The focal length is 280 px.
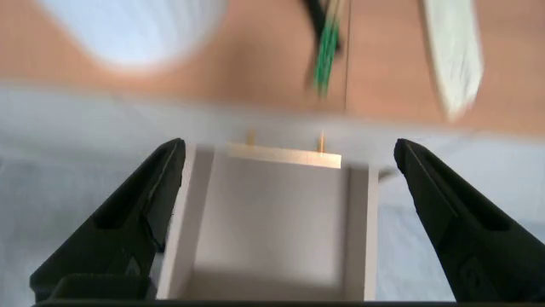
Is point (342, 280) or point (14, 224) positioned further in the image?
point (14, 224)

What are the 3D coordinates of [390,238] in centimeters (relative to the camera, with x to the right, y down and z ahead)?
(38.3, 26.9, 89.8)

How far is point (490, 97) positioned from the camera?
0.253 m

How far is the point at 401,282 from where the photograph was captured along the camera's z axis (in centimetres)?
88.5

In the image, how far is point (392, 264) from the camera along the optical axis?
2.912 ft

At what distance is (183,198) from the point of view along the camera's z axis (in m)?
0.475

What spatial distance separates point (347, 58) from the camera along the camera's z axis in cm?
26.6

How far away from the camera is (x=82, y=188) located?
3.236ft

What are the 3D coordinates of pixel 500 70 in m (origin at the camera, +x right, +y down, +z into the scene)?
(0.217, -0.081, 0.263)

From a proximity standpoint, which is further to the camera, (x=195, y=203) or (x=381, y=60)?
(x=195, y=203)

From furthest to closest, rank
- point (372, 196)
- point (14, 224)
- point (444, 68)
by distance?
point (14, 224)
point (372, 196)
point (444, 68)

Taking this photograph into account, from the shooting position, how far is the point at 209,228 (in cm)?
60.6

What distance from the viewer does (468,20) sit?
272mm

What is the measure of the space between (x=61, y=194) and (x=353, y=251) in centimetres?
101.5

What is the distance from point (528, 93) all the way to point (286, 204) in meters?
0.454

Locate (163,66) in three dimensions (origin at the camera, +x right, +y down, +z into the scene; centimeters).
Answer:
(-10.2, -8.4, 26.4)

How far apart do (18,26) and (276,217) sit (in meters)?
0.507

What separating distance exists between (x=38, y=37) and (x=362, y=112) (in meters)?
0.327

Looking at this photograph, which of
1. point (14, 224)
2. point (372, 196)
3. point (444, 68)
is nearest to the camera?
point (444, 68)

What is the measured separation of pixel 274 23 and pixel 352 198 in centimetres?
42.3

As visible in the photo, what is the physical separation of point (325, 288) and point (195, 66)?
1.684ft

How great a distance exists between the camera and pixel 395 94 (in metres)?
0.254

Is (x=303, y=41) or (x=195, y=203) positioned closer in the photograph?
(x=303, y=41)
